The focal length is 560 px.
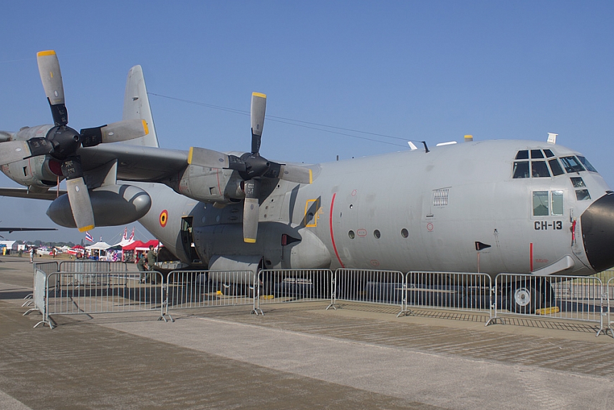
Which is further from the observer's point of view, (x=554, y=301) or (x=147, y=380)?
(x=554, y=301)

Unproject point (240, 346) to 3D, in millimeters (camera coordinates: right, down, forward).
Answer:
(-1009, 2141, 8577)

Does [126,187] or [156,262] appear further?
[156,262]

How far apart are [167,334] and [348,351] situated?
11.1 ft

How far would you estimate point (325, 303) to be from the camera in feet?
51.4

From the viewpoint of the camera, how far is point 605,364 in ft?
23.9

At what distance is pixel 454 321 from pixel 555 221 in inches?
114

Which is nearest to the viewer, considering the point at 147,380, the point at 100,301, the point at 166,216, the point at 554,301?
the point at 147,380

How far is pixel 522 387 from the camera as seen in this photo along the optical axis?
607cm

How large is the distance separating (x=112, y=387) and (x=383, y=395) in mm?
2851

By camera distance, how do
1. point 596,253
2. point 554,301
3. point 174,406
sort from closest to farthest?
point 174,406 < point 596,253 < point 554,301

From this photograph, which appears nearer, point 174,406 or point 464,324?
point 174,406

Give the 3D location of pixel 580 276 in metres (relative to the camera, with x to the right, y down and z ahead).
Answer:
(5.34, 1.39, 10.82)

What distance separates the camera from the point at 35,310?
12695 millimetres

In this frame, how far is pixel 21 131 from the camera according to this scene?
13.9 metres

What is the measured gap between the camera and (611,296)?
60.1 feet

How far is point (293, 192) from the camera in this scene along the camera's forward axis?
17065mm

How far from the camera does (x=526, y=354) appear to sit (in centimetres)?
804

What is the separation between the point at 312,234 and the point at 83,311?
6377 mm

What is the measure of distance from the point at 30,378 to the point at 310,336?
176 inches

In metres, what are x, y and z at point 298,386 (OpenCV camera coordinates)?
(-0.10, 1.97, 6.13)

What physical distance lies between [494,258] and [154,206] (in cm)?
1426

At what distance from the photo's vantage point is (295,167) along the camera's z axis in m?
16.5
